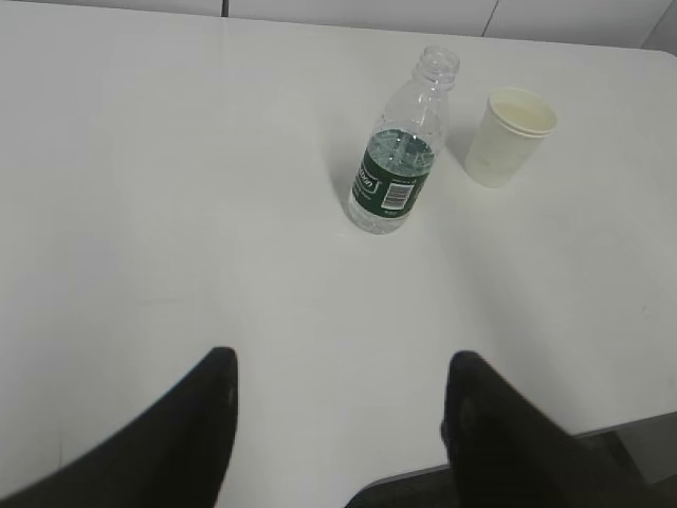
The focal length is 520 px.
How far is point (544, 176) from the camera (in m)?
0.61
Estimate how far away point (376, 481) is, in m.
0.34
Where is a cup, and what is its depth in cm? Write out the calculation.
Pixel: (518, 121)
Edge pixels: (483, 118), (528, 156)
Size in the image = √((528 − 483)² + (156 − 118)²) = 59 px
Physical size ≈ 6.0 cm
Distance from the camera = focal length × physical size / size in the image = 520 × 6.0 / 59 = 52.9 cm
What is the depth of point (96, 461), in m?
0.07
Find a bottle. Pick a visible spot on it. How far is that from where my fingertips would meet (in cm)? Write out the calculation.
Where the fingertips would meet: at (348, 373), depth ≈ 12.0 cm
Bottle: at (405, 143), depth ≈ 41.7 cm
Forward = object depth − fingertip depth = 41.7 − 12.0 = 29.7 cm
Right of the fingertips ≈ 5.1 cm
Down from the fingertips ≈ -10.6 cm
Straight-line distance = √(forward² + right² + down²) = √(29.7² + 5.1² + (-10.6)²) = 31.9 cm
